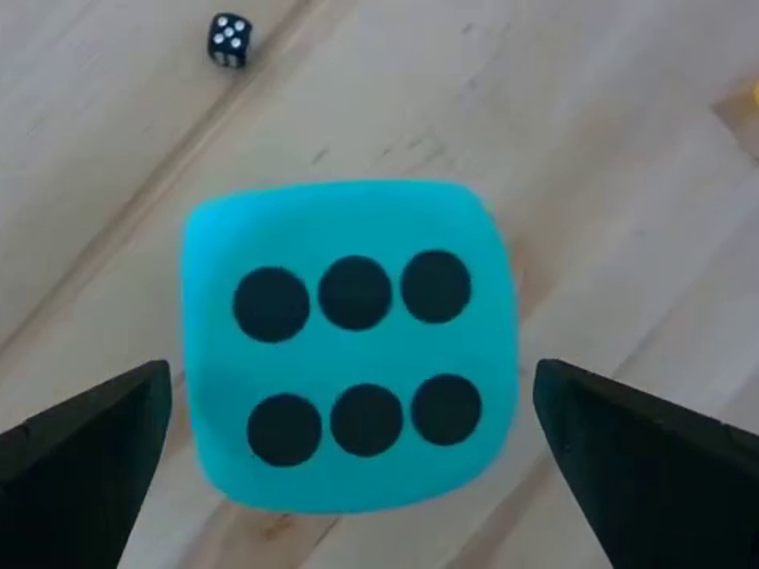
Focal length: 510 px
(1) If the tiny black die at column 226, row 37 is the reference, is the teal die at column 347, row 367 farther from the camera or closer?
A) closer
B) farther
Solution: A
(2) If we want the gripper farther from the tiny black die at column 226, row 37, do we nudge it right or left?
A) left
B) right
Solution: B
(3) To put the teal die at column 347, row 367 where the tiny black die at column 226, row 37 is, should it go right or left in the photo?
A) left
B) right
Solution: A
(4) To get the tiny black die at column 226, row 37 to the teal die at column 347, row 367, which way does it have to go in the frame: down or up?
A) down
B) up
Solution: A
